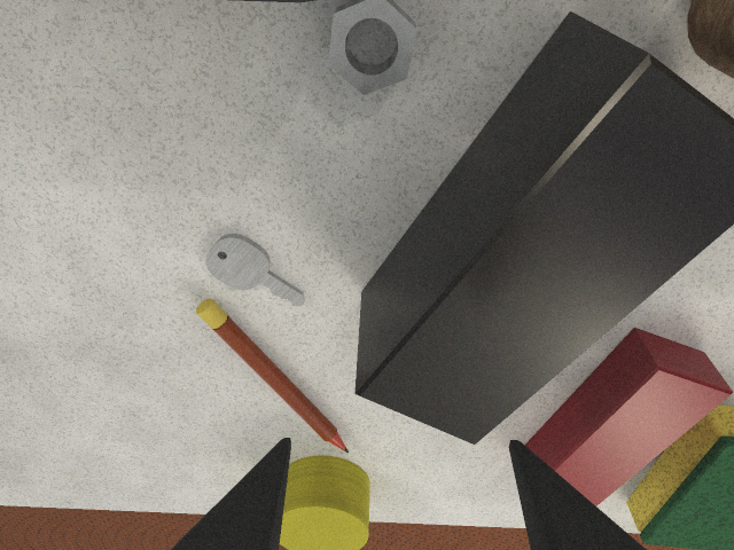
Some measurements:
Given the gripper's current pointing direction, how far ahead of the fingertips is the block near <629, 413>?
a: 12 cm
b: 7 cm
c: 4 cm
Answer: b
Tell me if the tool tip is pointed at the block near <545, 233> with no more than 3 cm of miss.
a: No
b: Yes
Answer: a
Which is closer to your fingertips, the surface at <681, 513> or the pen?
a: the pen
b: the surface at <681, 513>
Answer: a
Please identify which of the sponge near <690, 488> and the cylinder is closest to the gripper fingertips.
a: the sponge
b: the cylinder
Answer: b
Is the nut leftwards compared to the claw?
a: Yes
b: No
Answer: a
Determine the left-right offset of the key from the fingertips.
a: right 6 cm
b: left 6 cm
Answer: b
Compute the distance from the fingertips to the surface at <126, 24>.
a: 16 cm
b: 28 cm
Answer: a
